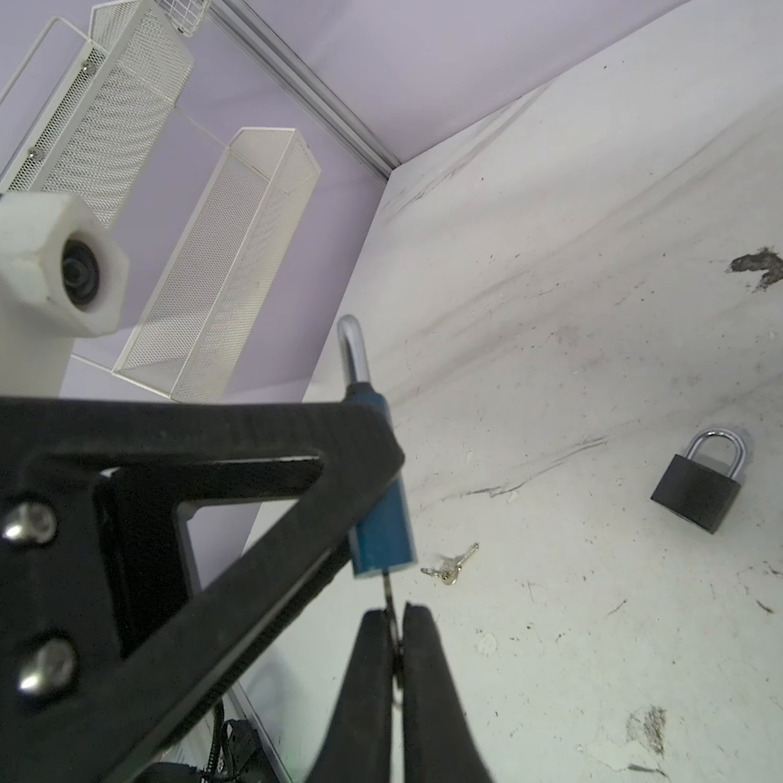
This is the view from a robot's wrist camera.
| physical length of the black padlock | 51 mm |
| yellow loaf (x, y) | yellow loaf not visible |
